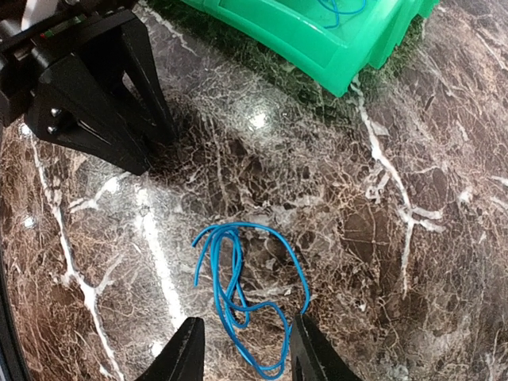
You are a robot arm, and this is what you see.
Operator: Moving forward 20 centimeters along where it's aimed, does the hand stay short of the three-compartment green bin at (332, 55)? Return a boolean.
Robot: False
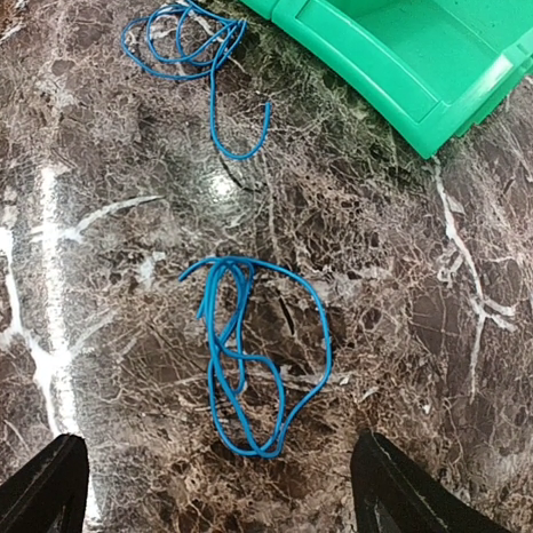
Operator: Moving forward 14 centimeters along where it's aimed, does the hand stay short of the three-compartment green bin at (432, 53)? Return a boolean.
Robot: True
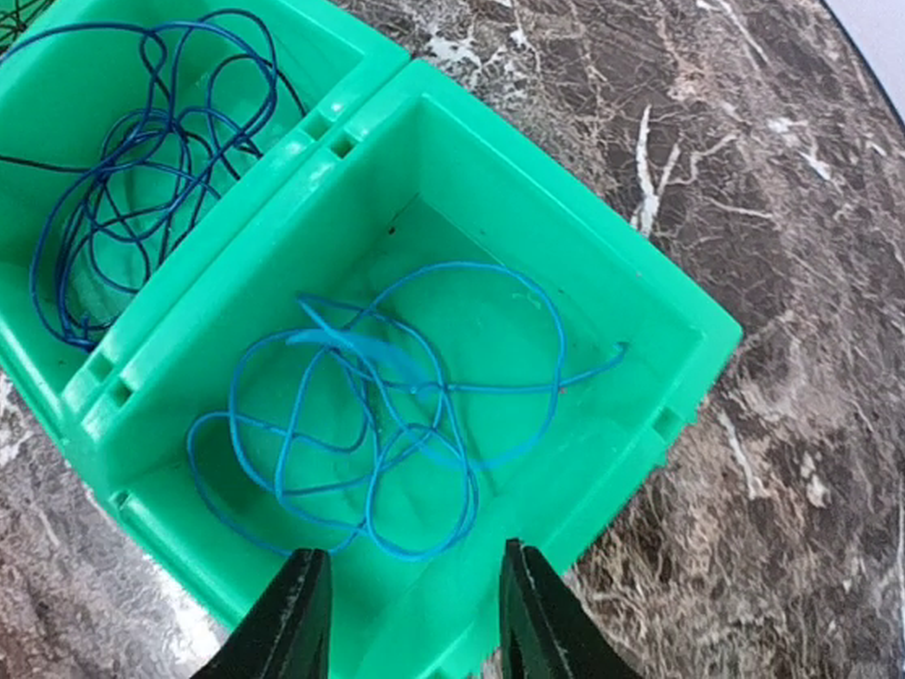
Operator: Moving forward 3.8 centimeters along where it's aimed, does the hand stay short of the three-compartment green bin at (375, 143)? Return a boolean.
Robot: True
